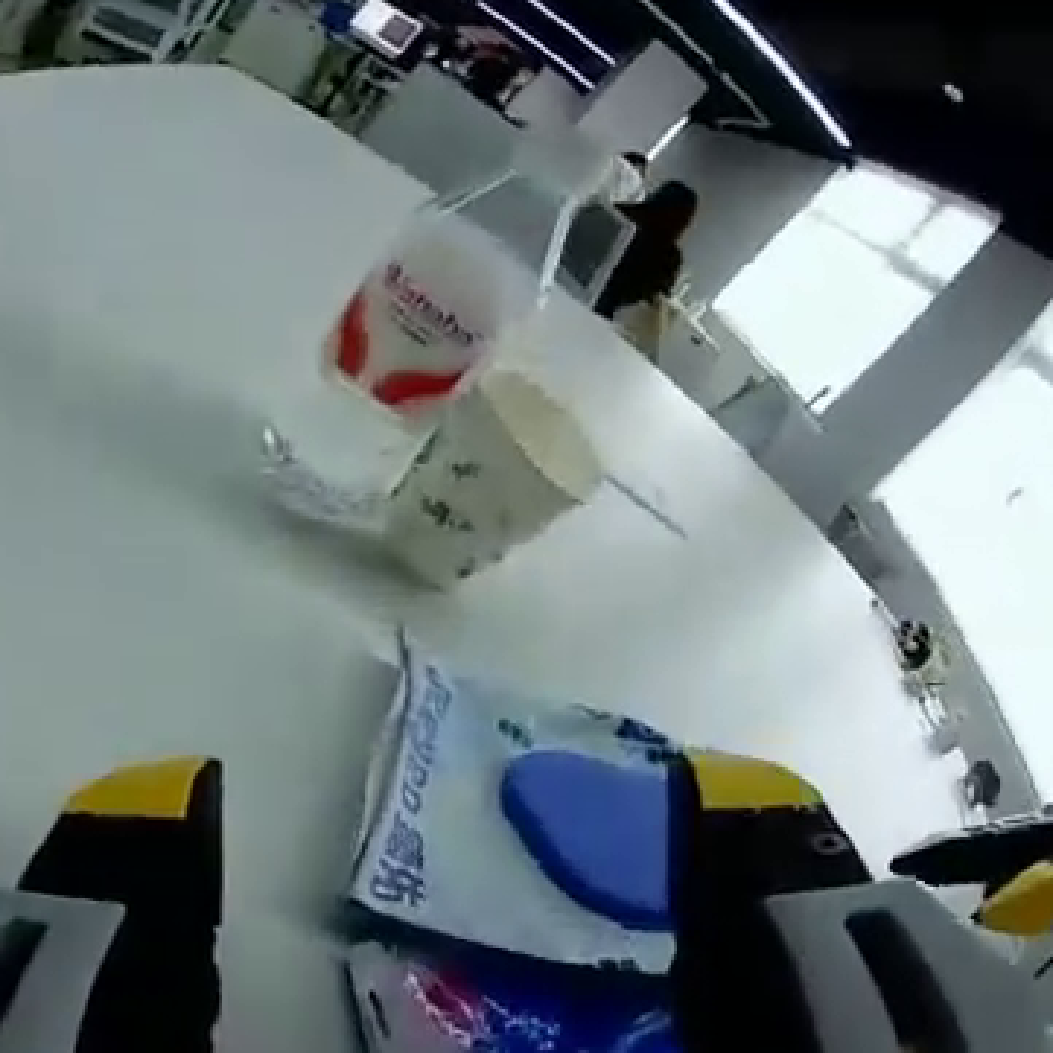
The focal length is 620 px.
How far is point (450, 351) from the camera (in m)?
0.197
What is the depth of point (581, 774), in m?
0.206
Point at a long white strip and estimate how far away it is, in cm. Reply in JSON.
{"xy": [579, 77], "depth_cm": 487.6}
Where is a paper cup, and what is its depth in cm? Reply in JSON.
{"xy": [506, 462], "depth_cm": 21.8}
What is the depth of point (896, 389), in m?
2.485
